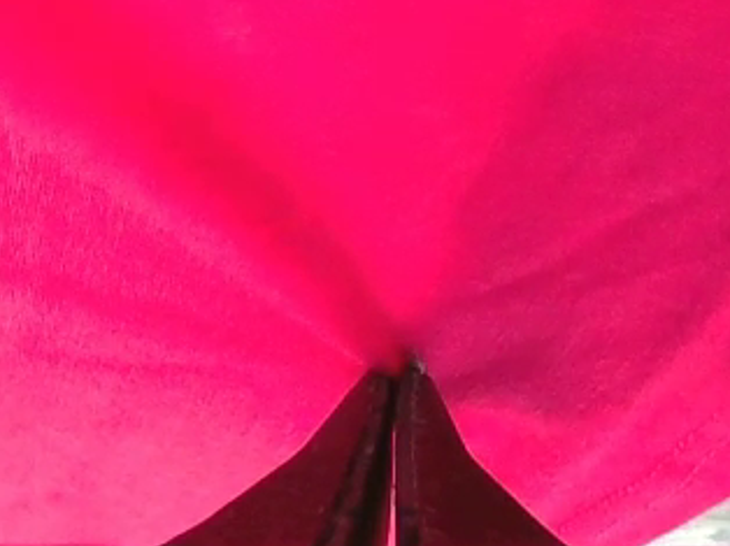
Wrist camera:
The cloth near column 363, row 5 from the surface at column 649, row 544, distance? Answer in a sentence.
The distance is about 143 millimetres.

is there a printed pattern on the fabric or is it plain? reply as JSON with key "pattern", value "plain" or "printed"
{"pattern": "plain"}

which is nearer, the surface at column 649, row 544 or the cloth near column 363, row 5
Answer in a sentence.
That would be the cloth near column 363, row 5.

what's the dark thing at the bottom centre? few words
the gripper's two fingers

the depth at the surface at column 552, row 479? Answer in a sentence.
The surface at column 552, row 479 sits about 173 millimetres away.

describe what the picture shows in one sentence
Close-up of bright pinkish-red fabric filling most of the view, with creases fanning out from the tips of a dark gripper, and a bit of pale surface at the bottom right corner.

